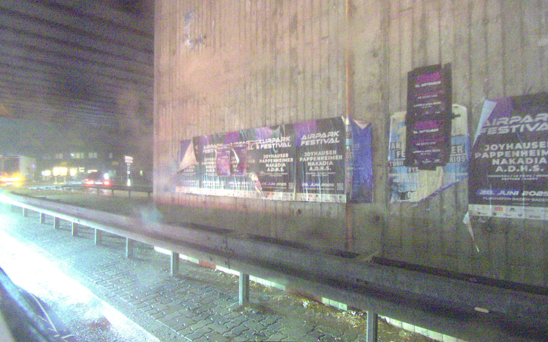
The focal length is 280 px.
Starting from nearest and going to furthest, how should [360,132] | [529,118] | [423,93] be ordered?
[529,118] < [423,93] < [360,132]

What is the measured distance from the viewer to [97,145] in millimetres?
56145

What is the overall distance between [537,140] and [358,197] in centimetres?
131

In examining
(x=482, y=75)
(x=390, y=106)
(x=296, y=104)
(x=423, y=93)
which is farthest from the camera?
(x=296, y=104)

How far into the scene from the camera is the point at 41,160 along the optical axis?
6007 centimetres

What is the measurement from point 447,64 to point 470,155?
0.71 metres

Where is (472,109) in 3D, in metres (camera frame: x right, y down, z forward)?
(1.51, -0.44, 2.13)

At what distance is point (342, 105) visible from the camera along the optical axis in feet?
9.12

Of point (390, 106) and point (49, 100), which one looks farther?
point (49, 100)

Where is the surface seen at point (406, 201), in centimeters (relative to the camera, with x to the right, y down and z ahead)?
(114, 26, 238)

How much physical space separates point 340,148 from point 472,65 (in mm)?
1185

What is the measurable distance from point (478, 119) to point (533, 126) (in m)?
0.31

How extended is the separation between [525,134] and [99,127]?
23853 millimetres

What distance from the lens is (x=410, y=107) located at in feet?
7.89

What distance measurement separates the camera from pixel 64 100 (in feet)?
44.7

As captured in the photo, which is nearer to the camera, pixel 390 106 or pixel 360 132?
pixel 390 106

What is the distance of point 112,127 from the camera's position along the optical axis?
2120 centimetres

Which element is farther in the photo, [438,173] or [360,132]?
[360,132]

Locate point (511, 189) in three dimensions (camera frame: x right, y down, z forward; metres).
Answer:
(1.68, 0.13, 1.98)

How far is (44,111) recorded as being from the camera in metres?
16.1

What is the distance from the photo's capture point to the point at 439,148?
2241 millimetres

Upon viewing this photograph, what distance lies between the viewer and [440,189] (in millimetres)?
2251

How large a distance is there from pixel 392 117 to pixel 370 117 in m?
0.22
